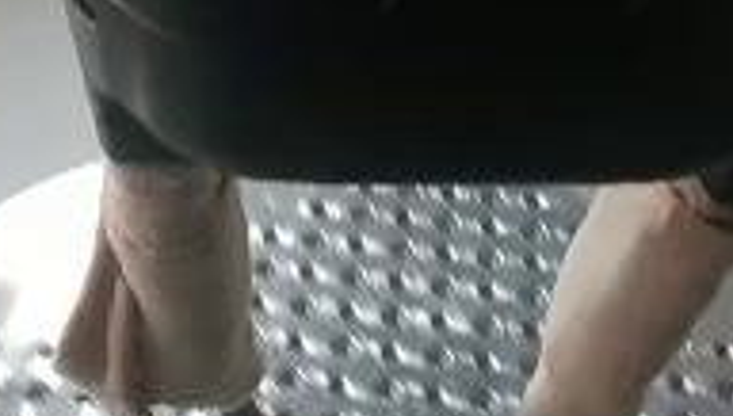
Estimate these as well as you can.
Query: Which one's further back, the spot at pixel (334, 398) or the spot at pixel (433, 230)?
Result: the spot at pixel (433, 230)
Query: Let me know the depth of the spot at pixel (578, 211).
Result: about 38.7 cm
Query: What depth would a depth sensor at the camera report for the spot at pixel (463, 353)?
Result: about 34.2 cm
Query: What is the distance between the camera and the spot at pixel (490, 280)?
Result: about 36.4 cm
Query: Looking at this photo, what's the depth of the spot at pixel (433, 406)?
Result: about 32.8 cm
